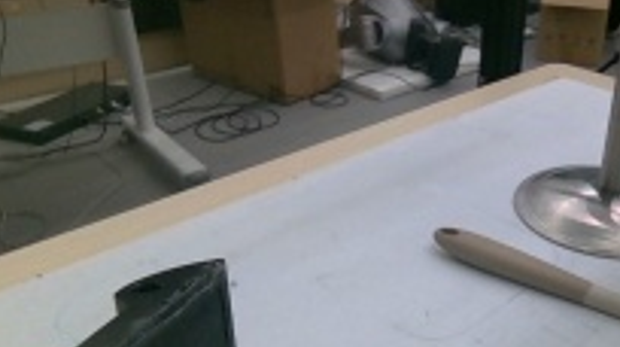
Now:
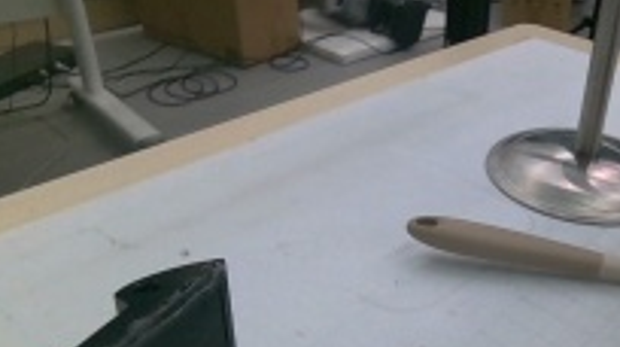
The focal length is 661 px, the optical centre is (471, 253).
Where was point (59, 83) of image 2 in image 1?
[113, 121]
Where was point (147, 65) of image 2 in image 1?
[195, 103]
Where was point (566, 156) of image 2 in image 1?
[591, 193]
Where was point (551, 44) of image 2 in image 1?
[580, 83]
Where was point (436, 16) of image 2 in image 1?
[471, 53]
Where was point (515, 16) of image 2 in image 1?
[548, 52]
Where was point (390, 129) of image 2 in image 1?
[423, 167]
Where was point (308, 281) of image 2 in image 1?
[345, 311]
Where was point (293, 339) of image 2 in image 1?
out of view
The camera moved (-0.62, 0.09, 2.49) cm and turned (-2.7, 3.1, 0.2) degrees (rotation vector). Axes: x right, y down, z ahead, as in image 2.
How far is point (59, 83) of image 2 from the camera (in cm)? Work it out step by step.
In image 1: (113, 121)
Lens distortion: small
With the camera's turn undone = (113, 121) rotated by (2.7, -3.1, -0.2) degrees = (61, 85)
Disparity in x = 61 − 59 = 2 px, too small to triangulate
Depth by eye ≈ 187.2 cm
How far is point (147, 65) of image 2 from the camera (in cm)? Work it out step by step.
In image 1: (195, 103)
Lens distortion: small
With the camera's turn undone = (195, 103) rotated by (2.7, -3.1, -0.2) degrees = (148, 67)
Disparity in y = 67 − 65 = 2 px, too small to triangulate
Depth by eye ≈ 207.4 cm
